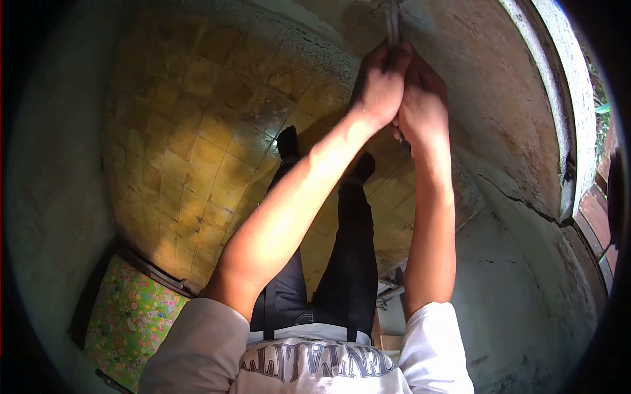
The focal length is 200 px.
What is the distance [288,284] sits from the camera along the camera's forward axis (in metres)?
0.49

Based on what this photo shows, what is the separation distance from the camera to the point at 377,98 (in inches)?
7.15

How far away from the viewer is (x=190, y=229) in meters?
1.36

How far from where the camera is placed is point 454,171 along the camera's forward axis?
100.2cm

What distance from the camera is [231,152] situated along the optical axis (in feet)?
3.24

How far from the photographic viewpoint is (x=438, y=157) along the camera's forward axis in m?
0.18

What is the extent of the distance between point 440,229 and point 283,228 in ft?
0.62

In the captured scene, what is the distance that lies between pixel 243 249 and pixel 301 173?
111mm

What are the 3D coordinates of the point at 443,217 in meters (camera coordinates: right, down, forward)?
(0.149, 0.022, 0.201)

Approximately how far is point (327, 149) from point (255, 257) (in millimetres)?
146

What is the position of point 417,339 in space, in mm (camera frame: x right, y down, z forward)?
(139, 192, 199)

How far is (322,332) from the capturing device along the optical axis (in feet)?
1.25

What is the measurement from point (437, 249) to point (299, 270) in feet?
1.39

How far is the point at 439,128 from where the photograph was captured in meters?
0.17

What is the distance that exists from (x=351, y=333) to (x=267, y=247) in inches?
13.82

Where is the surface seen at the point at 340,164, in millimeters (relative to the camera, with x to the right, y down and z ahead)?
(26, -37, 217)

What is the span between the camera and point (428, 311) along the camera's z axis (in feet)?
0.74
